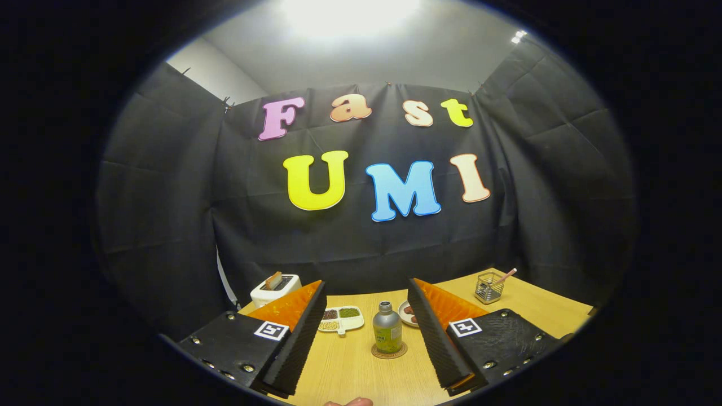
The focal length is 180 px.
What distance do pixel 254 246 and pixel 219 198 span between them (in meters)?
0.355

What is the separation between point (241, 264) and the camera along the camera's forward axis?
0.708m

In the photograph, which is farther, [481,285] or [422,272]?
[422,272]

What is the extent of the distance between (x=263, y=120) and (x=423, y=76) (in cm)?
184.1

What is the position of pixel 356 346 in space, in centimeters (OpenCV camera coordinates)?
(-2.6, 38.9, 33.8)

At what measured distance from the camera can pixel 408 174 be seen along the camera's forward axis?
83.6 centimetres

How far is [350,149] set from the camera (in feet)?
2.730

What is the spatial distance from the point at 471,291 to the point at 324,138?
1001 mm

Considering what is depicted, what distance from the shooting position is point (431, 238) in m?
0.801

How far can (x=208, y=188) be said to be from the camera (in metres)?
0.701

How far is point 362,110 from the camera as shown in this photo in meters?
0.878

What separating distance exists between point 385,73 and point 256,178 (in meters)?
1.935

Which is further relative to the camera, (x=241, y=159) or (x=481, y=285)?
(x=241, y=159)

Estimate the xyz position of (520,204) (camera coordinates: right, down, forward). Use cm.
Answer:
(81.7, -3.3, 73.1)

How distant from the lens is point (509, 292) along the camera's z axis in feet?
1.409

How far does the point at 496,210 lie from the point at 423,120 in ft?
2.284

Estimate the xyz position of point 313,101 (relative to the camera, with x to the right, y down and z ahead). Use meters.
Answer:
(-0.305, -0.725, 0.862)

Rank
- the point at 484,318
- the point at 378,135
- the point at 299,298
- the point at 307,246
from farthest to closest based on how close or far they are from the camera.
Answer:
1. the point at 378,135
2. the point at 307,246
3. the point at 299,298
4. the point at 484,318

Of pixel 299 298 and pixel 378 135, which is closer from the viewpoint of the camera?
pixel 299 298

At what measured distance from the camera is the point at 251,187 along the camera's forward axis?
75.5cm

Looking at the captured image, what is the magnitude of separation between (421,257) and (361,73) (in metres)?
2.194

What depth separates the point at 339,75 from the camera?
1.564 m

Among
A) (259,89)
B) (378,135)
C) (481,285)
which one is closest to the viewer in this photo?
(481,285)
